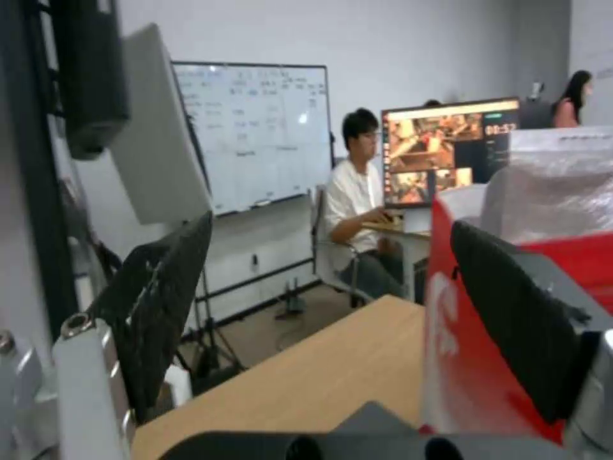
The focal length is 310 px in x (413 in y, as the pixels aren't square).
the spot at pixel column 8, row 55 depth from viewpoint: 51.4 centimetres
the spot at pixel column 566, row 244 depth from viewpoint: 19.8 centimetres
the spot at pixel column 480, row 204 depth from viewpoint: 37.2 centimetres
the spot at pixel column 442, row 167 depth from viewpoint: 143.5 centimetres
the spot at pixel column 220, row 239 depth from viewpoint: 283.3 centimetres
the spot at pixel column 571, row 161 depth from viewpoint: 40.0 centimetres
